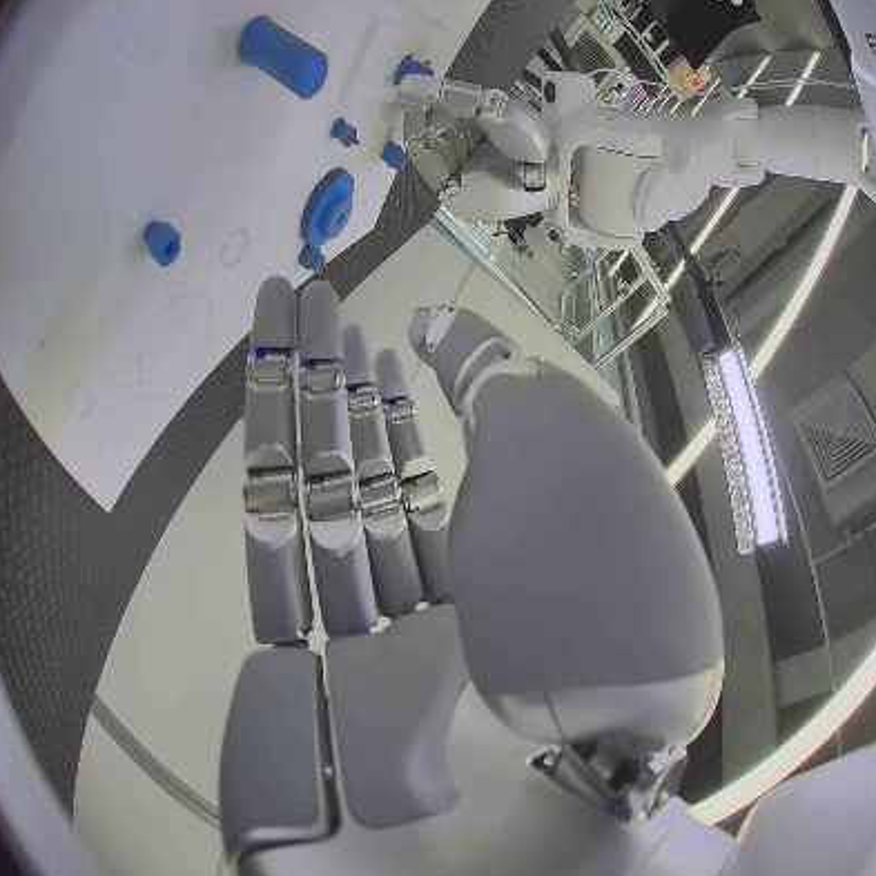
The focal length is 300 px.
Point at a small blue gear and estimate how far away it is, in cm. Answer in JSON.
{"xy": [328, 206], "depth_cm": 21.1}
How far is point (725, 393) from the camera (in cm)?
55.5
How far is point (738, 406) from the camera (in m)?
0.527
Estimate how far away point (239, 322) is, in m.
0.197
